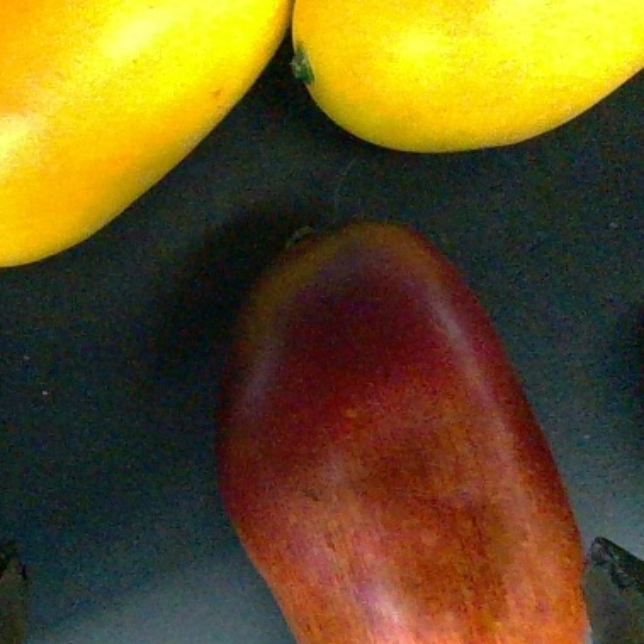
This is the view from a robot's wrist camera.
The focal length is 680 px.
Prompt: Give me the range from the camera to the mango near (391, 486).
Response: 11.8 centimeters.

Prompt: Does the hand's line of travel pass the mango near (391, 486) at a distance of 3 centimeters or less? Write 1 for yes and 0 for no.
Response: 1

